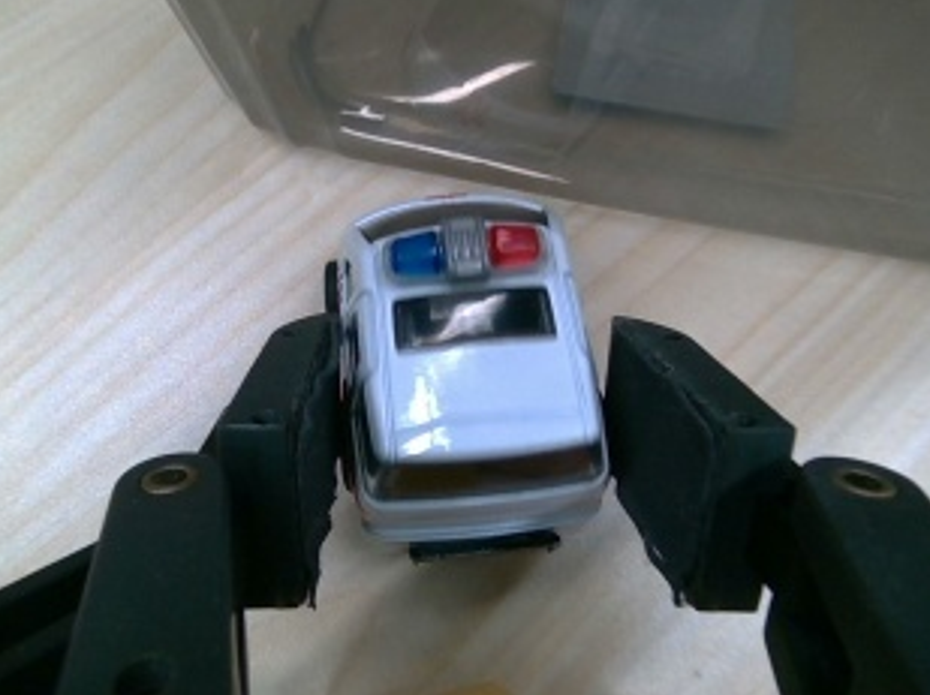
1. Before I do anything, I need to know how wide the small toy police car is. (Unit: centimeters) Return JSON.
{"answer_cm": 3.4}
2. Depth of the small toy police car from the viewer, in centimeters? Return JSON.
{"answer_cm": 8.6}
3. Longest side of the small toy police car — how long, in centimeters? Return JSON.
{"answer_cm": 4.8}
